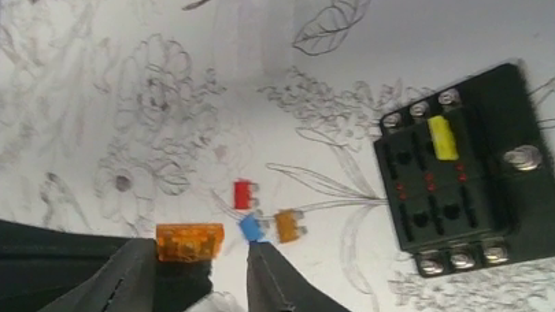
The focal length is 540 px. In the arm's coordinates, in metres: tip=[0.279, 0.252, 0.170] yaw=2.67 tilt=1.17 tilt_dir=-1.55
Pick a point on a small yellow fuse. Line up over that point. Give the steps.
Small yellow fuse: at (182, 242)
Going straight down, the gripper lands at: (199, 252)
Offset right in the picture ≈ -0.002 m
Offset up in the picture ≈ 0.002 m
Picture right, in the arm's axes = (cos(yaw), sin(yaw)) = (cos(2.67), sin(2.67)) = (-0.891, 0.454)
Picture up, in the arm's axes = (-sin(yaw), cos(yaw)) = (-0.454, -0.891)
Move = offset right × picture right + offset up × picture up = -0.002 × (-0.891, 0.454) + 0.002 × (-0.454, -0.891) = (0.001, -0.003) m
Target = tip + move = (0.279, 0.252) + (0.001, -0.003) = (0.280, 0.249) m
Length of the move = √(0.001² + (-0.003)²) = 0.003 m
Lined up before the move (within 0.02 m)? 0.003 < 0.02, so yes
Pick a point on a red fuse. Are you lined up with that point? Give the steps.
Red fuse: at (244, 188)
Going straight down, the gripper lands at: (199, 252)
Offset right in the picture ≈ -0.137 m (measured parallel to the ground, though from here the point appears right of the landing spot)
Offset up in the picture ≈ 0.032 m
Picture right, in the arm's axes = (cos(yaw), sin(yaw)) = (cos(2.67), sin(2.67)) = (-0.891, 0.454)
Picture up, in the arm's axes = (-sin(yaw), cos(yaw)) = (-0.454, -0.891)
Move = offset right × picture right + offset up × picture up = -0.137 × (-0.891, 0.454) + 0.032 × (-0.454, -0.891) = (0.108, -0.091) m
Target = tip + move = (0.279, 0.252) + (0.108, -0.091) = (0.387, 0.161) m
Length of the move = √(0.108² + (-0.091)²) = 0.141 m
Lined up (within 0.02 m)? 0.141 ≥ 0.02, so no
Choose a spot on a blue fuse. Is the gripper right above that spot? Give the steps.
Blue fuse: at (252, 229)
Going straight down, the gripper lands at: (199, 252)
Offset right in the picture ≈ -0.131 m (measured parallel to the ground, though from here the point appears right of the landing spot)
Offset up in the picture ≈ 0.005 m
Picture right, in the arm's axes = (cos(yaw), sin(yaw)) = (cos(2.67), sin(2.67)) = (-0.891, 0.454)
Picture up, in the arm's axes = (-sin(yaw), cos(yaw)) = (-0.454, -0.891)
Move = offset right × picture right + offset up × picture up = -0.131 × (-0.891, 0.454) + 0.005 × (-0.454, -0.891) = (0.114, -0.064) m
Target = tip + move = (0.279, 0.252) + (0.114, -0.064) = (0.393, 0.188) m
Length of the move = √(0.114² + (-0.064)²) = 0.131 m
Lined up (within 0.02 m)? 0.131 ≥ 0.02, so no
